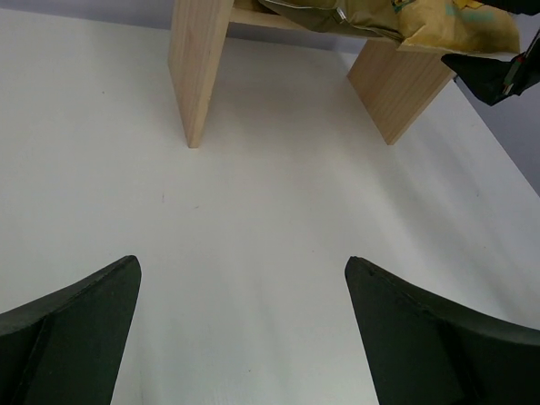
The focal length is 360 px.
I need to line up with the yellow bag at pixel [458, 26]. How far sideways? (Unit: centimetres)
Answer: right 24.3 cm
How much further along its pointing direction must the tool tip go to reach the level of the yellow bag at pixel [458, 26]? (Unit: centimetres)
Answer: 35.9 cm
